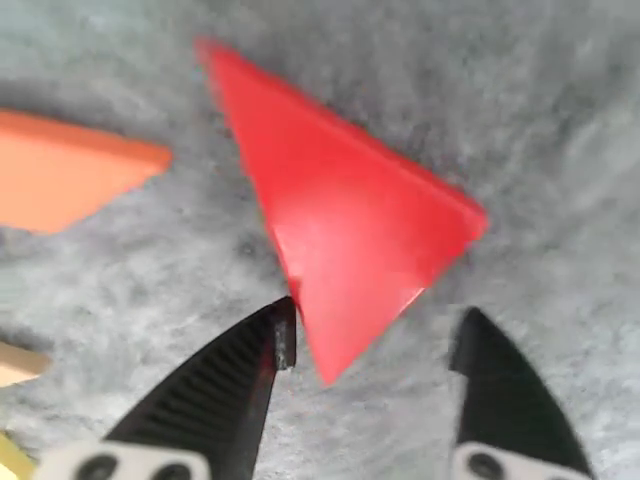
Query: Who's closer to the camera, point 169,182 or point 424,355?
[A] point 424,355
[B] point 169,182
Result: [B] point 169,182
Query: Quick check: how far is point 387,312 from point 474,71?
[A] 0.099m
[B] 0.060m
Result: [B] 0.060m
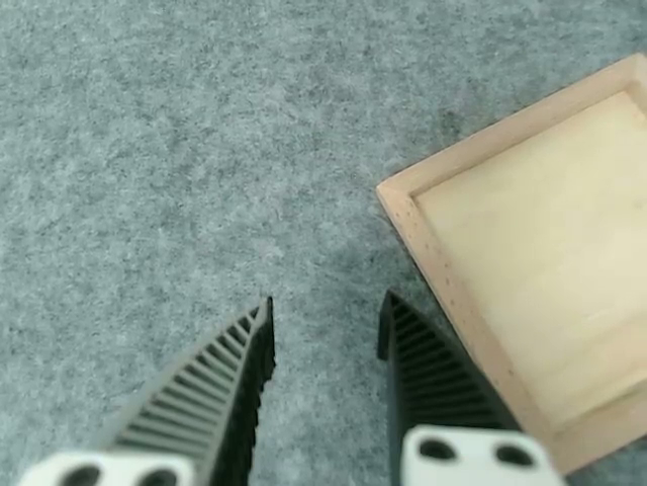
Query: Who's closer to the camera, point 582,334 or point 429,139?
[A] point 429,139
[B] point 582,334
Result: [B] point 582,334
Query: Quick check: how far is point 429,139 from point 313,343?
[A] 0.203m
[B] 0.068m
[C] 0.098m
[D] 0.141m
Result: [C] 0.098m
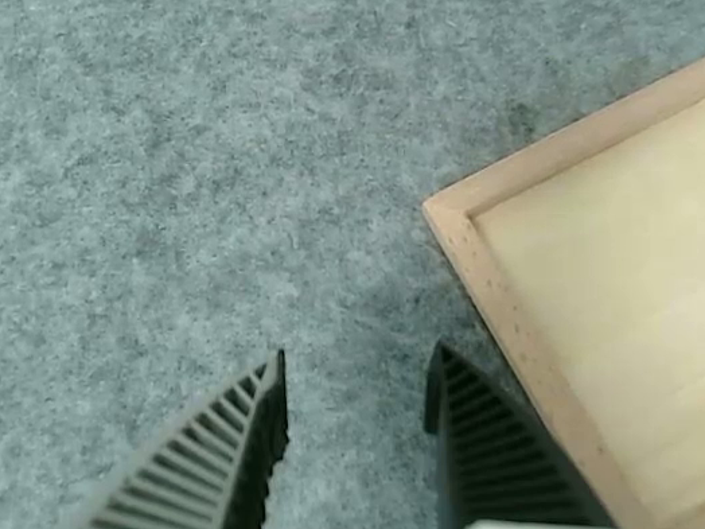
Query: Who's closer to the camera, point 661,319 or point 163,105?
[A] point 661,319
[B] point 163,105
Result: [A] point 661,319
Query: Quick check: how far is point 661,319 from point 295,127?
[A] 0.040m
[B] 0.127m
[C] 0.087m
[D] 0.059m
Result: [B] 0.127m
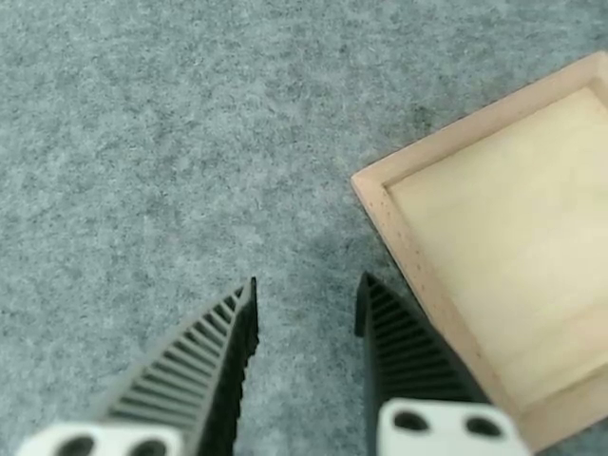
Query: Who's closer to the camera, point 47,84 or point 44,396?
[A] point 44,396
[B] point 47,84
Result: [A] point 44,396
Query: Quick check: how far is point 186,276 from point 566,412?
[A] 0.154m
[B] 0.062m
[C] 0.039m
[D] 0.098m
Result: [A] 0.154m
